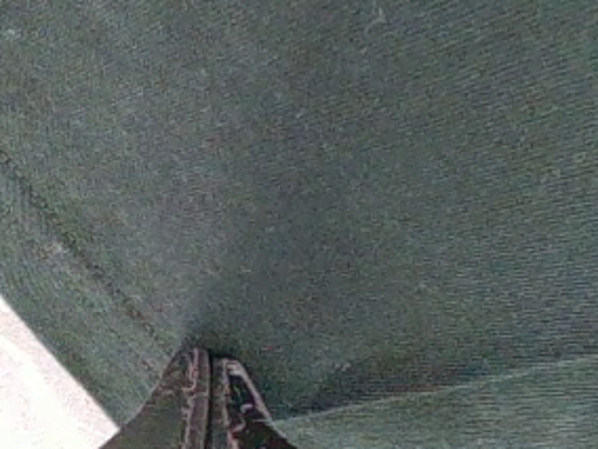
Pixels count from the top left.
How far away from the viewer does point 447,399 sit? Give it in inches. Leave out the unit. 5.0
Estimate the real-world distance between point 447,399 and point 196,47. Give it in inches. Leave out the unit. 2.5
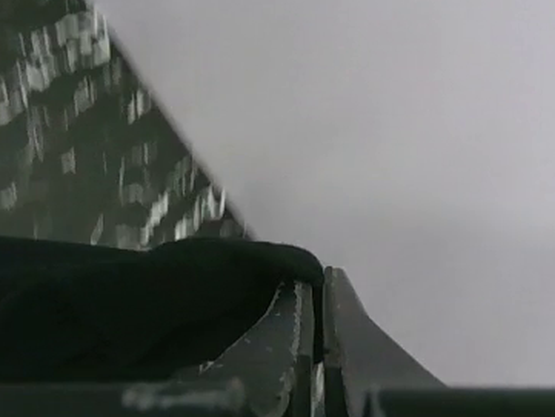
How far away from the viewer does point 126,2 sit? Give it in inches. Leave out the unit. 23.6
Estimate the real-world distance between point 69,13 and point 126,2. Give it in inches. Leave out the unit. 2.2
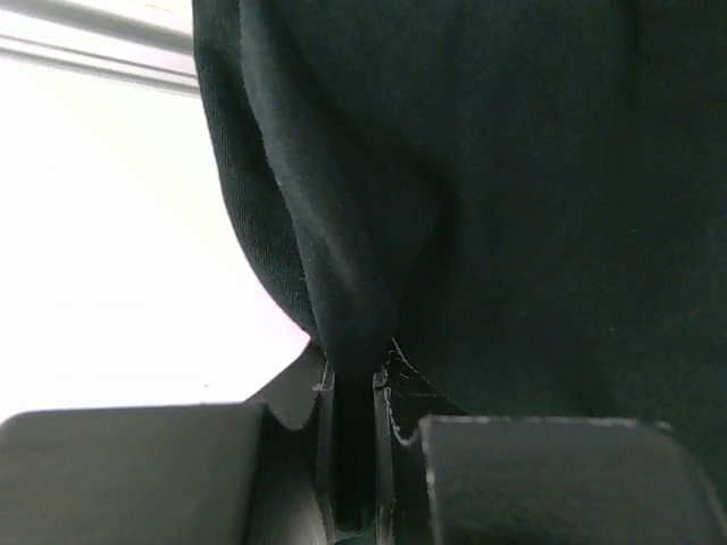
How far away from the viewer does point 303,343 sit? Give it in inches. Leave out the unit. 11.0
Estimate the real-world distance between point 177,260 and point 303,343. Give it in inches. Leave out the unit. 3.6
